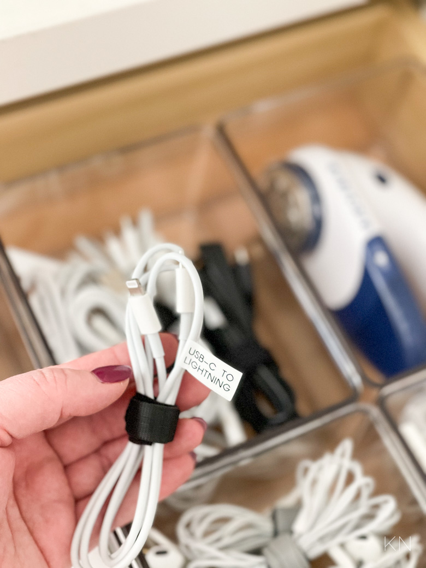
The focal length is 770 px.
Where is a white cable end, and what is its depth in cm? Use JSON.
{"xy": [143, 308], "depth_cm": 26.8}
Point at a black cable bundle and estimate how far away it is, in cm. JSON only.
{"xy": [243, 344], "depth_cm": 38.3}
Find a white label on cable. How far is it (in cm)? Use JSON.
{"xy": [211, 370], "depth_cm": 26.3}
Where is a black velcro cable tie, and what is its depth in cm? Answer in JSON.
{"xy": [151, 420], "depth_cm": 27.8}
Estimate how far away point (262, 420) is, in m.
0.37
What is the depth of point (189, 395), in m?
0.30
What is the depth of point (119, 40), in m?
0.37
